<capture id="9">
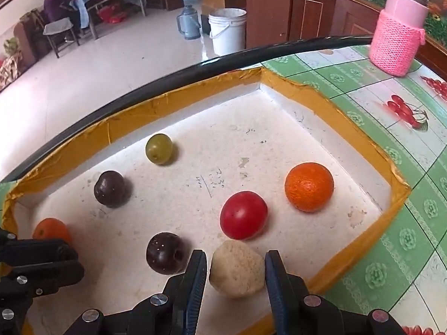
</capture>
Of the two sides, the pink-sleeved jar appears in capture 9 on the right.
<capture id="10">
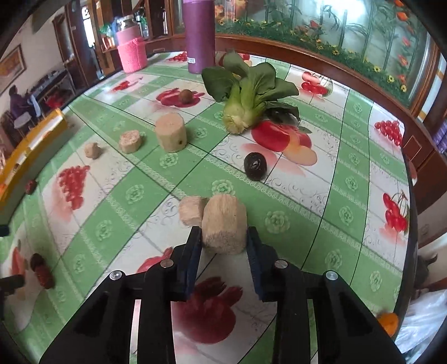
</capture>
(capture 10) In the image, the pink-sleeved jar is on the left.
